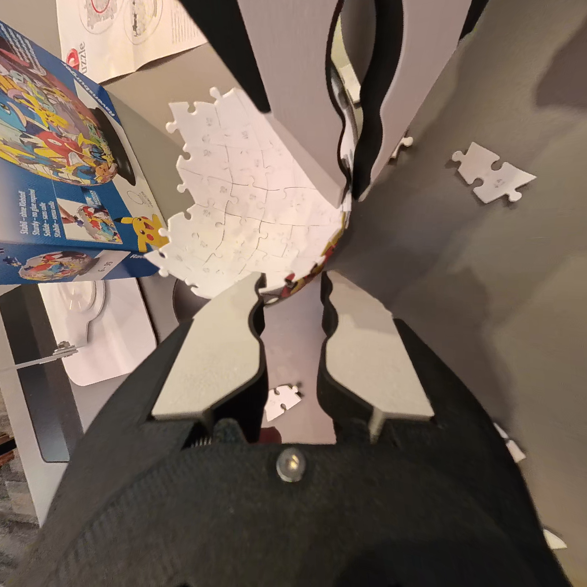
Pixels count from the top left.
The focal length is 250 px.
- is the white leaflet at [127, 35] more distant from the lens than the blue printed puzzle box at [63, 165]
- yes
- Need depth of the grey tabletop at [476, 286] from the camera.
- 16.1 cm
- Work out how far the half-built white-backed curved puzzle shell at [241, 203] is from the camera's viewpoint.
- 18.1 cm
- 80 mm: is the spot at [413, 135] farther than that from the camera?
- yes
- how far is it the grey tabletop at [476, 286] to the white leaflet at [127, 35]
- 37.7 cm
